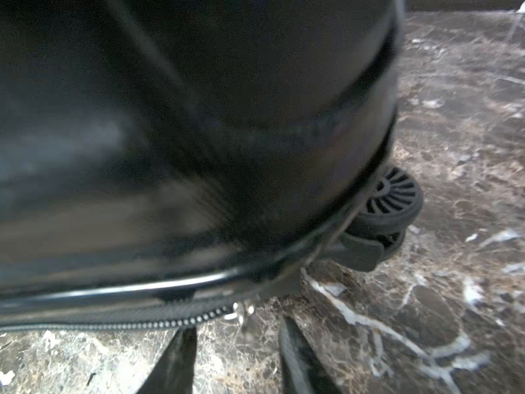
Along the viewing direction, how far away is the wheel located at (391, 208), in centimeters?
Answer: approx. 11.9 centimetres
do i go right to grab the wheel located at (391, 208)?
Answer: yes
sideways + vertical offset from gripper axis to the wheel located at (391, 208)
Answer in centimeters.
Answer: right by 8.4 centimetres, then up by 3.1 centimetres
